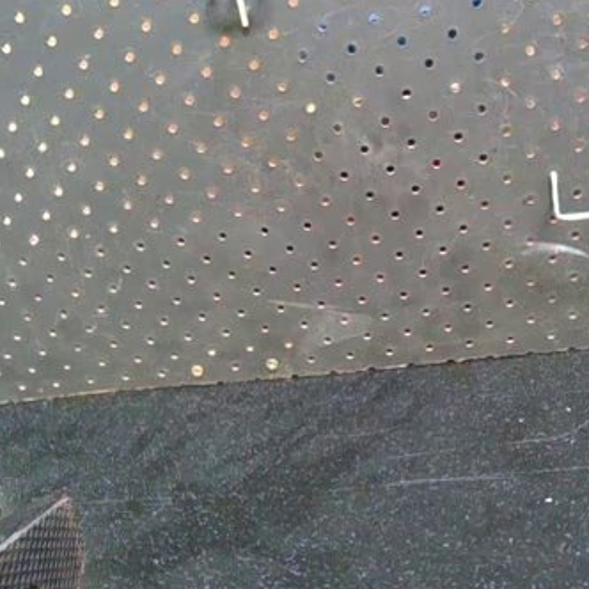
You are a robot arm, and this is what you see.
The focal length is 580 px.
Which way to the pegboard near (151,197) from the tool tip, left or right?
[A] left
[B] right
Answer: [A]
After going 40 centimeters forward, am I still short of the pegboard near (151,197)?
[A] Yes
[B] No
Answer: [B]
